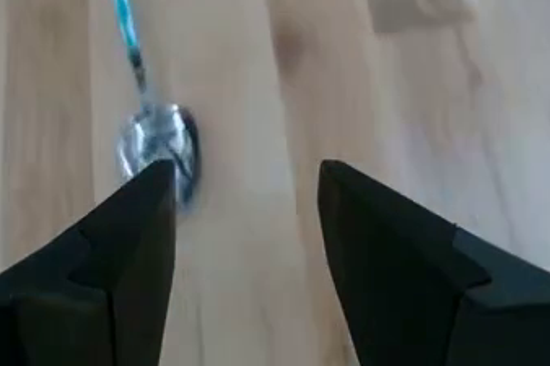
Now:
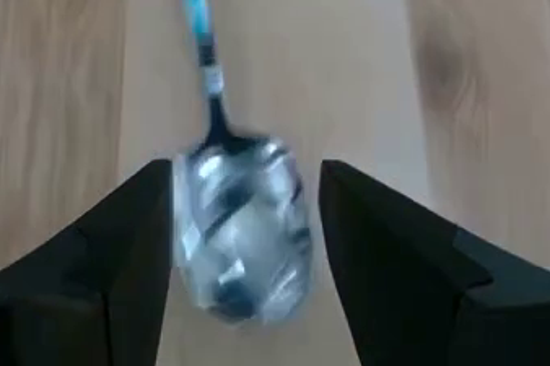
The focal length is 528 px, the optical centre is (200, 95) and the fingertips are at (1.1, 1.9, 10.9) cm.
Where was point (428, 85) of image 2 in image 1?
[282, 60]
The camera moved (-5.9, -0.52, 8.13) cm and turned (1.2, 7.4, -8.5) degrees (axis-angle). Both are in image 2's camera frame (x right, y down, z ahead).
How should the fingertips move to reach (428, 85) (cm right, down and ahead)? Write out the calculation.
Match in image 1: (282, 60)
Lens distortion: small
With the camera's turn undone = (282, 60) rotated by (-1.2, -7.4, 8.5) degrees = (217, 79)
Shift in x = 217 - 428 = -211 px
Pixels from centre = 217 - 200 = 17 px
Depth = (focal length * move right - pixels from centre * move ahead) / shift = (528 * (-5.9) - 17 * 8.13) / (-211) = (-3115.2 - 138.21) / (-211) = -3253.41 / (-211) = 15.4 cm
Right of the camera = (x - centre x) * depth / focal length = (428 - 200) * 15.4 / 528 = 6.7 cm
Down from the camera = (y - centre y) * depth / focal length = (85 - 95) * 15.4 / 528 = -0.3 cm
From the fingertips = (right, down, depth) - fingertips = (6.7, -0.3, 15.4) - (1.1, 1.9, 10.9) = (5.6, -2.2, 4.5) cm
Would closing now pinch that exact spot? no
